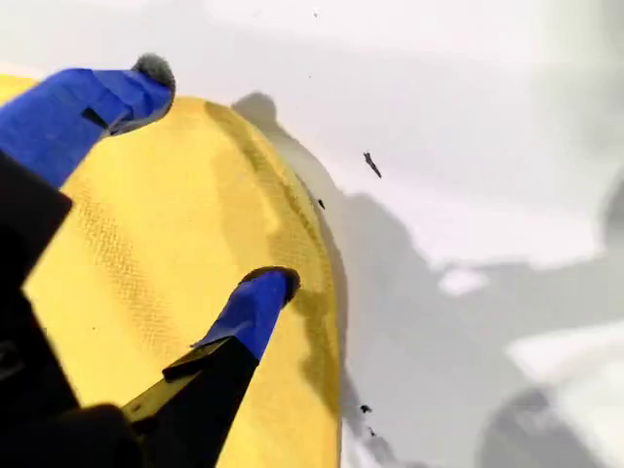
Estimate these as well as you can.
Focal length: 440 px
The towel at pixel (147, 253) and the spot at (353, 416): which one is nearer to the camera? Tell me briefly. The spot at (353, 416), I think.
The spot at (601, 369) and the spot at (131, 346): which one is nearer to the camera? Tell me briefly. The spot at (601, 369), I think.
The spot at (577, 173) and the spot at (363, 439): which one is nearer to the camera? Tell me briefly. The spot at (577, 173), I think.
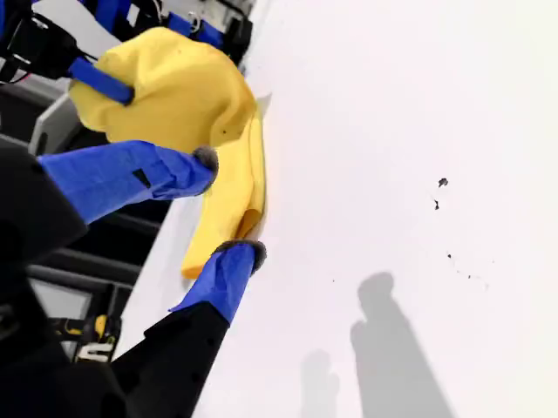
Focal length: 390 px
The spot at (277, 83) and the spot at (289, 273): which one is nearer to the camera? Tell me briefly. The spot at (289, 273), I think.
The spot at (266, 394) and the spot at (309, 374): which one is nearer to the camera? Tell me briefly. The spot at (309, 374), I think.
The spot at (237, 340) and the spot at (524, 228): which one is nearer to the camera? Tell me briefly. The spot at (524, 228), I think.
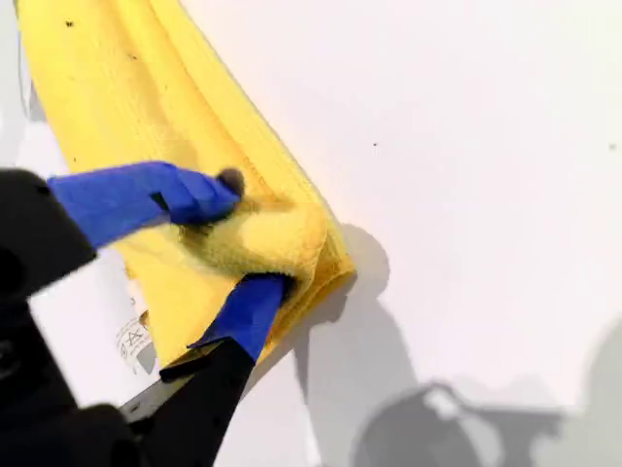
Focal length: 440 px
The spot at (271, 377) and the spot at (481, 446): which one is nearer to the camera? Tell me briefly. The spot at (481, 446), I think.
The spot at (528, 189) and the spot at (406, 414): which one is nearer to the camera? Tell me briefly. The spot at (528, 189), I think.
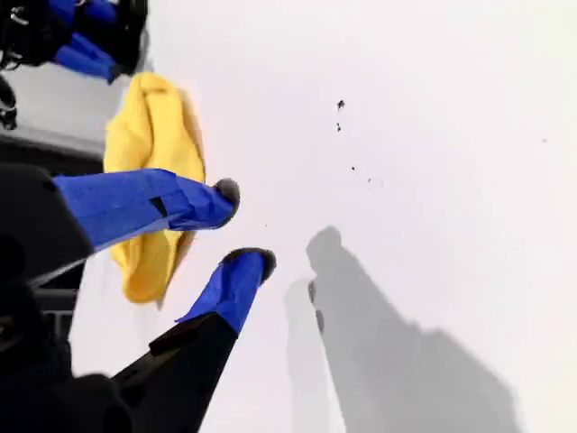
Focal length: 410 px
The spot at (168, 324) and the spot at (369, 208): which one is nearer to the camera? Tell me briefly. The spot at (369, 208), I think.
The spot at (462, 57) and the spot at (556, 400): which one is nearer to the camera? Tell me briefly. The spot at (556, 400), I think.
